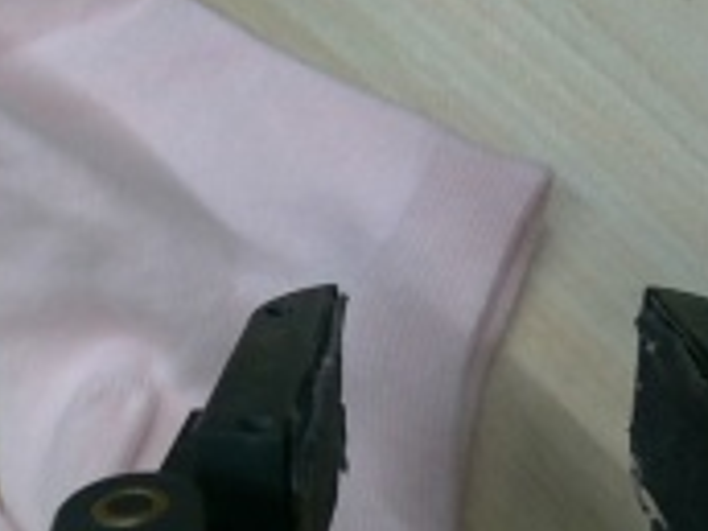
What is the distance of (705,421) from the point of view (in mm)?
78

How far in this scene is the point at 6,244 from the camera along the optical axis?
0.125 metres

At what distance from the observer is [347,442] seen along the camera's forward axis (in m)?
0.131

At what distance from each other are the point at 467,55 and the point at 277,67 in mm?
31

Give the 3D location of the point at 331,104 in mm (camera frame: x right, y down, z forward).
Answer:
(-3, -25, 143)

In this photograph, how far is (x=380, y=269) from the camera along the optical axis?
0.122 metres

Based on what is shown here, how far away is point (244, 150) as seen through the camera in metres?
0.134

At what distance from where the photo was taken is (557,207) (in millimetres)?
138

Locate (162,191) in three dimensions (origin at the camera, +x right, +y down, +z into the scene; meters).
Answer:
(-0.027, -0.010, 0.128)

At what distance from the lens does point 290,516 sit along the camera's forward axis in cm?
7.2

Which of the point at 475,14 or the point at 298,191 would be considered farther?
the point at 475,14

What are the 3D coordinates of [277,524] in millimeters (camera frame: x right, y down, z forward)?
(-6, 21, 71)

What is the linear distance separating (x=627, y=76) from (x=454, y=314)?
49 mm

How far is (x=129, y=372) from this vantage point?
0.118 meters

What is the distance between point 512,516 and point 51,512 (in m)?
0.065

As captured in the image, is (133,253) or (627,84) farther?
(627,84)

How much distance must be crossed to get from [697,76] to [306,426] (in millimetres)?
97

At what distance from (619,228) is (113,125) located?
7.8 centimetres

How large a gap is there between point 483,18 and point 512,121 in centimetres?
1.9

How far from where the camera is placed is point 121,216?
122 millimetres
